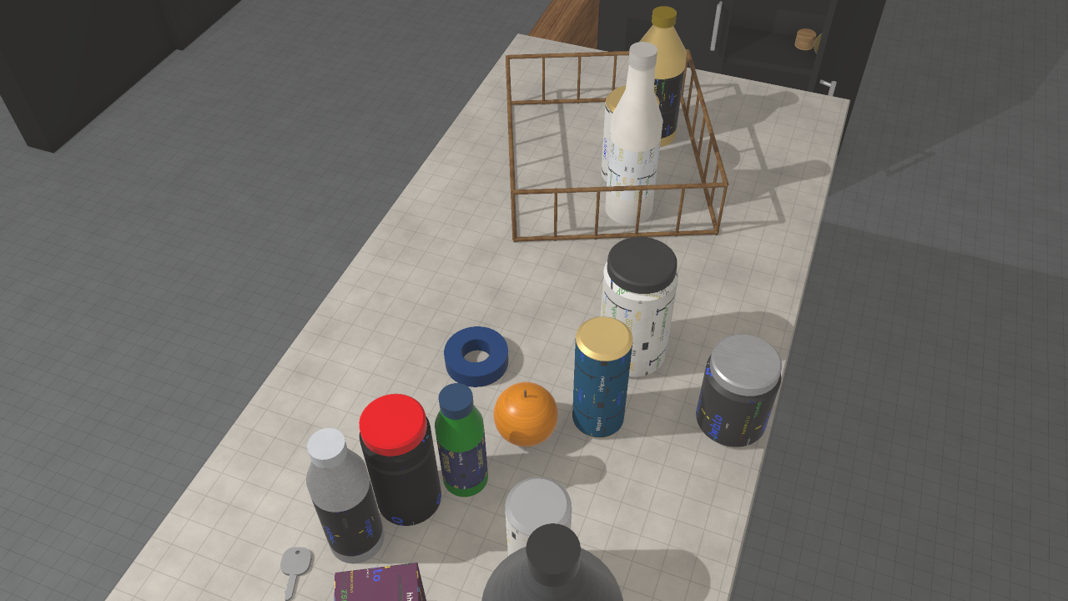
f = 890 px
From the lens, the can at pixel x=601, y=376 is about eighty-two centimetres away.
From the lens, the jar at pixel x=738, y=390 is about eighty-two centimetres away.
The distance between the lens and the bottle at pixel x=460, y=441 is seventy-nine centimetres.
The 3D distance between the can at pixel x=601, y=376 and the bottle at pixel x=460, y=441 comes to fourteen centimetres.
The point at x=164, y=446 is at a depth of one hundred eighty-one centimetres.
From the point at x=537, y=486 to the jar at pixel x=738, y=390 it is twenty-three centimetres.
